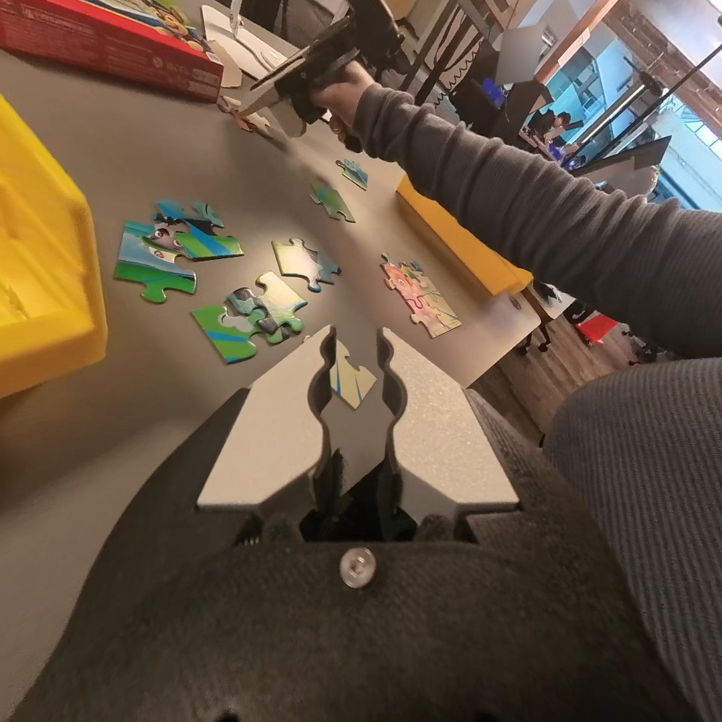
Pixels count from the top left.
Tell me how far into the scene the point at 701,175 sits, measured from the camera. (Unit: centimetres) Roughly 428.0 cm
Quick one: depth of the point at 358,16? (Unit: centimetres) Roughly 30.1 cm
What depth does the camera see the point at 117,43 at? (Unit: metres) Roughly 0.266 m
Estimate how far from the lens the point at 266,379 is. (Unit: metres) Roughly 0.099 m
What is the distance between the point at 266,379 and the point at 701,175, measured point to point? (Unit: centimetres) Roughly 691.5 cm
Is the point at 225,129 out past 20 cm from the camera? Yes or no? Yes
